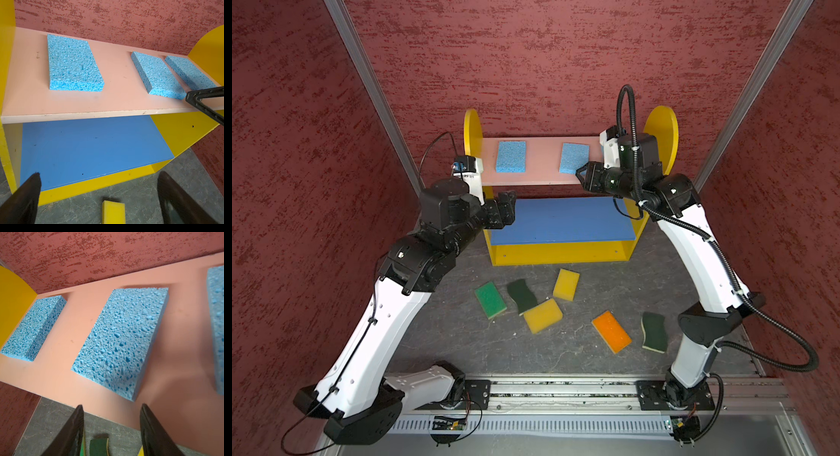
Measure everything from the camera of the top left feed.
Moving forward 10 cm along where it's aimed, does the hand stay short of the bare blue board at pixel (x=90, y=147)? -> yes
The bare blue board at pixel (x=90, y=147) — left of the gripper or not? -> yes
